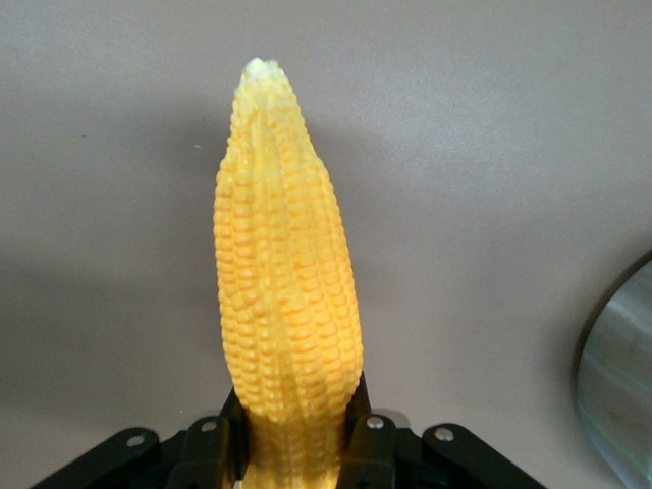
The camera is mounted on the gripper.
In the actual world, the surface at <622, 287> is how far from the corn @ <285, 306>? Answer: 0.26 m.
